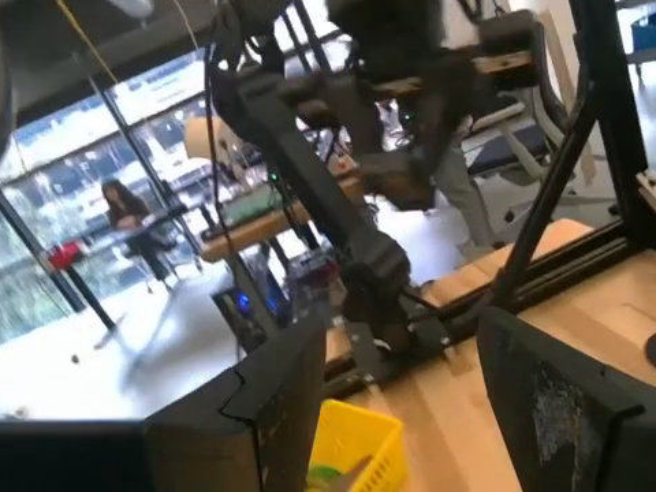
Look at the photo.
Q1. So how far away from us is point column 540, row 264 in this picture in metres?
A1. The z-distance from the camera to point column 540, row 264 is 0.60 m.

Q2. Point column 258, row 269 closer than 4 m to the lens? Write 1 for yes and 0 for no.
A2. 1

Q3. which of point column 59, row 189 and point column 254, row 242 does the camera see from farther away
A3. Of the two, point column 59, row 189 and point column 254, row 242, the farther is point column 59, row 189.

